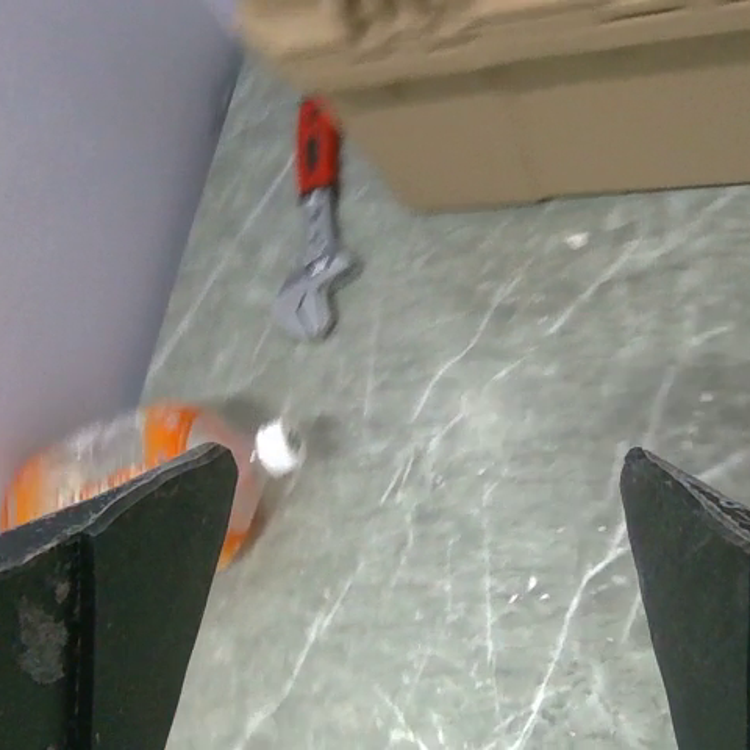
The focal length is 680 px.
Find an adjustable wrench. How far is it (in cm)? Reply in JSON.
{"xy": [305, 316], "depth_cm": 47.5}
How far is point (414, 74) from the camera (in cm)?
32.7
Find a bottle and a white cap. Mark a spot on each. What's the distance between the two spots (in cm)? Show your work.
Bottle: at (116, 449), depth ~ 41.0 cm
White cap: at (277, 452), depth ~ 39.6 cm
Difference in the image plane ~ 10.2 cm
Depth difference = 41.0 - 39.6 = 1.4 cm
Total distance = sqrt(difference in the image plane**2 + depth difference**2) = sqrt(10.2**2 + 1.4**2) = 10.3 cm
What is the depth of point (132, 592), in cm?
10.2
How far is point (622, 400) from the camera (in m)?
0.398
